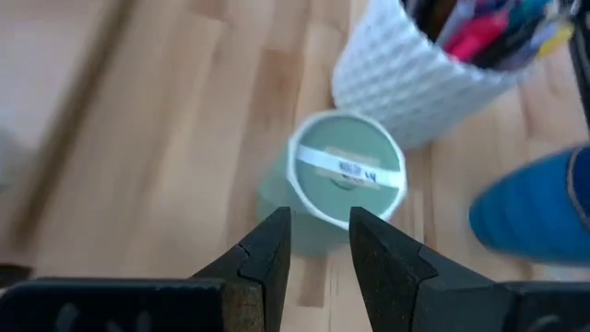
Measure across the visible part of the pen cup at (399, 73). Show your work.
True size ≈ 11.1 cm
Edge pixels: (346, 45), (470, 112)
Size in pixels = √((470 − 346)² + (112 − 45)²) = 141 px
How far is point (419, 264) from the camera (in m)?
0.065
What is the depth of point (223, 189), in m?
0.244
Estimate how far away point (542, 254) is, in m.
0.222
